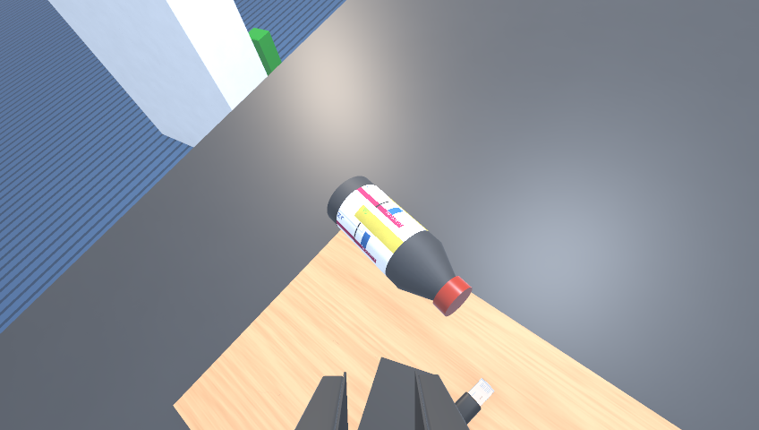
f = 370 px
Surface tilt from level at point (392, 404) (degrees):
0 deg
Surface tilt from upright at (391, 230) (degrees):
84 deg
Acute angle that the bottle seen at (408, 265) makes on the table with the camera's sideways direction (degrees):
50 deg
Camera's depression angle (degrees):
56 deg
